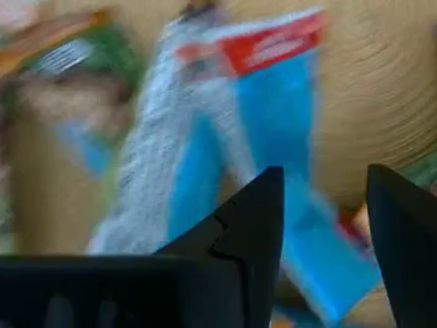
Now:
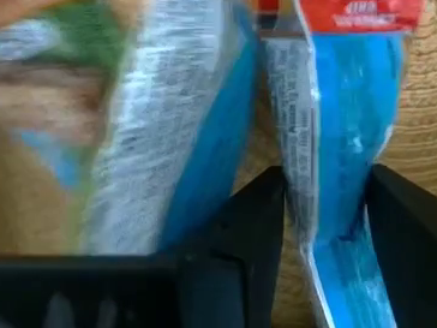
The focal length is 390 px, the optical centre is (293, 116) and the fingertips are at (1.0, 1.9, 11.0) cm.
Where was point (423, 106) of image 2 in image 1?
[363, 100]
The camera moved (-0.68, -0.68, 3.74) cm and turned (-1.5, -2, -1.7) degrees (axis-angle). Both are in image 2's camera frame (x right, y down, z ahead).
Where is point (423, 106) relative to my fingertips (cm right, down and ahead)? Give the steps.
Match in image 1: (363, 100)
Lens distortion: small
With the camera's turn undone = (363, 100) rotated by (1.5, 2, 1.7) degrees = (378, 92)
Shift in x = 378 - 423 = -45 px
Pixels from centre = 378 - 293 = 85 px
Depth = (focal length × move right - pixels from centre × move ahead) / shift = (390 × (-0.68) - 85 × 3.74) / (-45) = (-265.2 - 317.9) / (-45) = -583.1 / (-45) = 13.0 cm
Right of the camera = (x - centre x) × depth / focal length = (423 - 293) × 13.0 / 390 = 4.3 cm
Down from the camera = (y - centre y) × depth / focal length = (106 - 116) × 13.0 / 390 = -0.3 cm
Offset = (right, down, depth) - fingertips = (4.3, -0.3, 13.0) - (1.0, 1.9, 11.0) = (3.3, -2.2, 2.0) cm
Between the fingers? no
